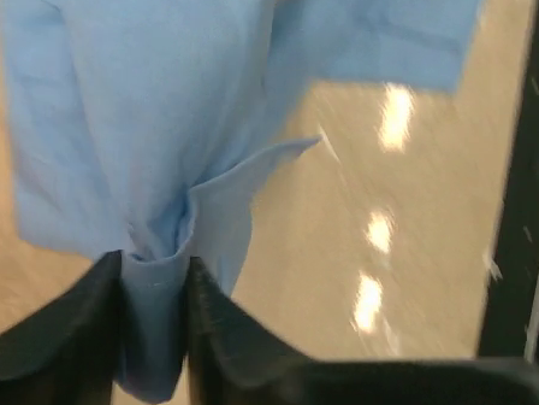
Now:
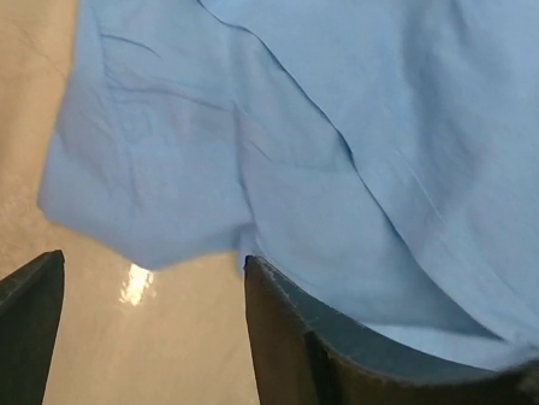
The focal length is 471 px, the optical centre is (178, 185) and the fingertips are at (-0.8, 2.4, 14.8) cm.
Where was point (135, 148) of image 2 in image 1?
[69, 171]
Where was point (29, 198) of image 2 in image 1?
[11, 233]
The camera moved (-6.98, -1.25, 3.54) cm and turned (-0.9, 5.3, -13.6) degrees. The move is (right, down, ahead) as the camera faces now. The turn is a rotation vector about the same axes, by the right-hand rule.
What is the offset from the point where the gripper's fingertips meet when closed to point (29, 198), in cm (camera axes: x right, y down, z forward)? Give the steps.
Match in image 1: (11, 233)
Lens distortion: small
Without the rotation = (11, 233) rotated by (0.9, -5.3, 13.6) degrees = (-45, 180)
Shift in x = -45 - 29 = -74 px
Pixels from centre = -45 - 178 = -223 px
Depth = (focal length * move right - pixels from centre * move ahead) / shift = (471 * (-6.98) - (-223) * 3.54) / (-74) = (-3287.58 - (-789.42)) / (-74) = -2498.16 / (-74) = 33.8 cm
Right of the camera = (x - centre x) * depth / focal length = (29 - 178) * 33.8 / 471 = -10.7 cm
Down from the camera = (y - centre y) * depth / focal length = (198 - 185) * 33.8 / 471 = 0.9 cm
From the fingertips = (right, down, depth) - fingertips = (-10.7, 0.9, 33.8) - (-0.8, 2.4, 14.8) = (-9.9, -1.5, 19.0) cm
Between the fingers? no
